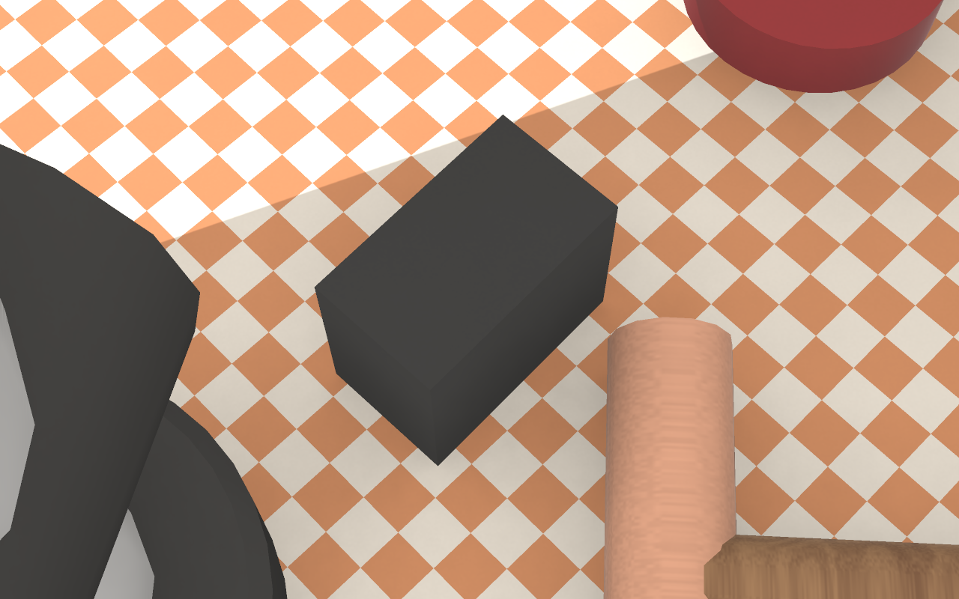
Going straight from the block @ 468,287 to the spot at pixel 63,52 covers fourteen centimetres.
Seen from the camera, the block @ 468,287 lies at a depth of thirty centimetres.
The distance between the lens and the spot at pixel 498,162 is thirty-one centimetres.
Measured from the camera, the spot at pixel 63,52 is thirty-seven centimetres away.
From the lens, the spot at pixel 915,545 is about thirty centimetres away.
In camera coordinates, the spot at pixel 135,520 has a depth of twenty-nine centimetres.
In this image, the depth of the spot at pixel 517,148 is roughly thirty-one centimetres.
